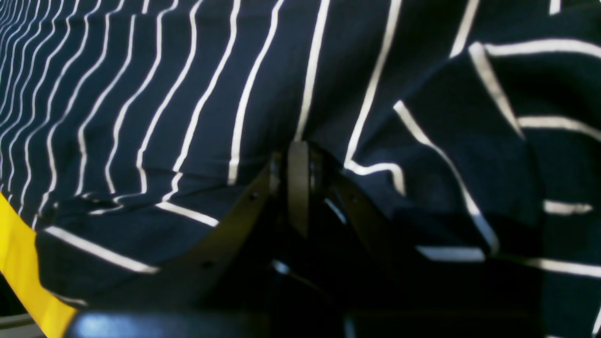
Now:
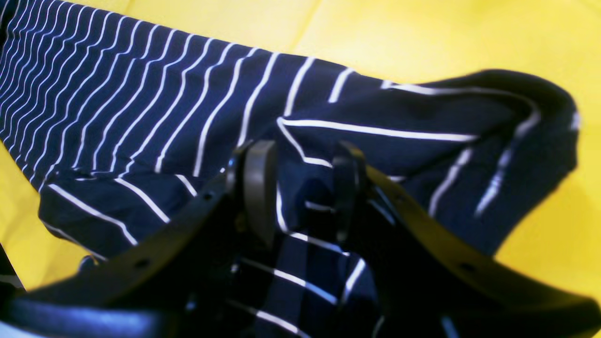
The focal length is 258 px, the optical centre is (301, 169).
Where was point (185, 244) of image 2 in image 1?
on the gripper
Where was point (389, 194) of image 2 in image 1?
on the gripper
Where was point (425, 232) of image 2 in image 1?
on the gripper
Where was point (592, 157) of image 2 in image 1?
out of view
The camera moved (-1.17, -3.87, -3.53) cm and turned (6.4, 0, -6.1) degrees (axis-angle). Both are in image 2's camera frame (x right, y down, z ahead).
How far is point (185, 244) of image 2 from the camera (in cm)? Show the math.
Same point in image 1: it moves with the camera, so can't triangulate
Depth by eye ≈ 6.3 cm
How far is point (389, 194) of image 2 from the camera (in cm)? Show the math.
Same point in image 1: it moves with the camera, so can't triangulate
Depth by eye ≈ 8.3 cm
